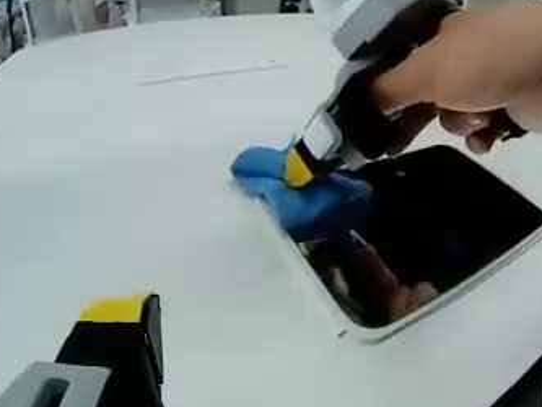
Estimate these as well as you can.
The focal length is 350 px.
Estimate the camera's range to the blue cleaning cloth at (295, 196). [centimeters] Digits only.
26.9
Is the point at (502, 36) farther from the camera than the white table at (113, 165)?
no
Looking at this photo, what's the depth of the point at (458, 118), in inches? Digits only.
6.6
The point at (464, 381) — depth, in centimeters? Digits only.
16.4
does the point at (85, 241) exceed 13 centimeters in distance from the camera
yes
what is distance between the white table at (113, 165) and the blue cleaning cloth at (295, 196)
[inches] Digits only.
8.6
